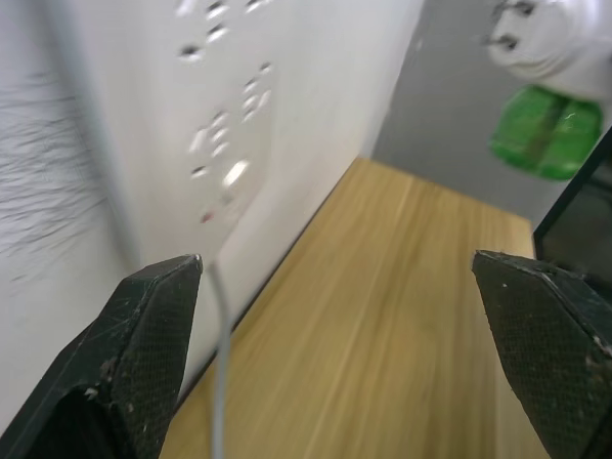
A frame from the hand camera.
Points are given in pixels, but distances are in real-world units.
The segment joining the spot at (206,58) and the spot at (132,290) has a length of 7.4 centimetres.
In camera coordinates, the spot at (132,290) has a depth of 7.4 centimetres.
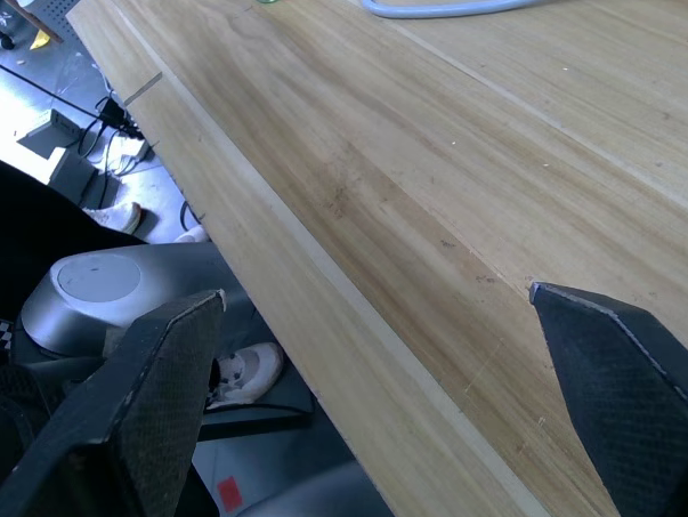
The segment joining the spot at (630,388) and the spot at (425,153) has a length of 20.8 centimetres.
In camera coordinates, the spot at (519,237) has a depth of 22.3 centimetres.
